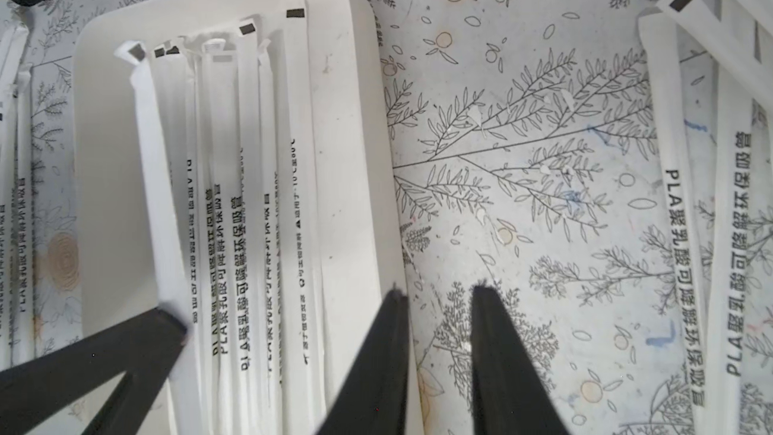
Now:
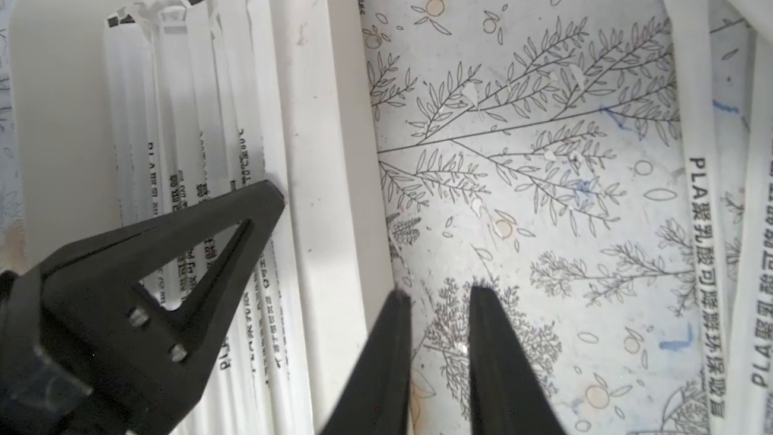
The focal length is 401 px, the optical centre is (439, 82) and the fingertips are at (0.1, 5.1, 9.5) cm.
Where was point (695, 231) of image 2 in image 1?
[673, 235]
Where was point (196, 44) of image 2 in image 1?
[244, 70]
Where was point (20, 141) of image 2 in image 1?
[71, 160]
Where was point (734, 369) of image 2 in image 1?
[711, 360]
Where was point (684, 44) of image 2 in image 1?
[658, 72]
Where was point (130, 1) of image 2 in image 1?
[175, 34]
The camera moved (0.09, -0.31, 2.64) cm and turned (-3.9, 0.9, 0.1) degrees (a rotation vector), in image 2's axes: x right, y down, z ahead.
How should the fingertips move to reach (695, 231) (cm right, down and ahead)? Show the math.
Same point in image 1: (673, 235)
Lens distortion: small
With the camera's turn undone = (673, 235) rotated by (3.9, -0.9, -0.1) degrees = (660, 203)
Disparity in x = 660 − 695 = -35 px
Pixels from centre = 660 − 439 = 221 px
Depth = (focal length × move right − pixels from centre × move ahead) / disparity = (401 × 0.09 − 221 × 2.64) / (-35) = (36.09 − 583.44) / (-35) = -547.35 / (-35) = 15.6 cm
Right of the camera ≈ 10.0 cm
Down from the camera ≈ 5.4 cm
From the fingertips = (right, down, depth) − fingertips = (10.0, 5.4, 15.6) − (0.1, 5.1, 9.5) = (9.9, 0.3, 6.1) cm
Between the fingers? no
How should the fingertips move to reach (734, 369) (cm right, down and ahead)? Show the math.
Same point in image 1: (711, 360)
Lens distortion: small
With the camera's turn undone = (711, 360) rotated by (3.9, -0.9, -0.1) degrees = (691, 318)
Disparity in y = 318 − 369 = -51 px
Pixels from centre = 318 − 82 = 236 px
Depth = (focal length × move down − pixels from centre × move ahead) / disparity = (401 × (-0.31) − 236 × 2.64) / (-51) = (-124.31 − 623.04) / (-51) = -747.35 / (-51) = 14.7 cm
Right of the camera ≈ 10.9 cm
Down from the camera ≈ 9.9 cm
From the fingertips = (right, down, depth) − fingertips = (10.9, 9.9, 14.7) − (0.1, 5.1, 9.5) = (10.8, 4.8, 5.2) cm
Between the fingers? no
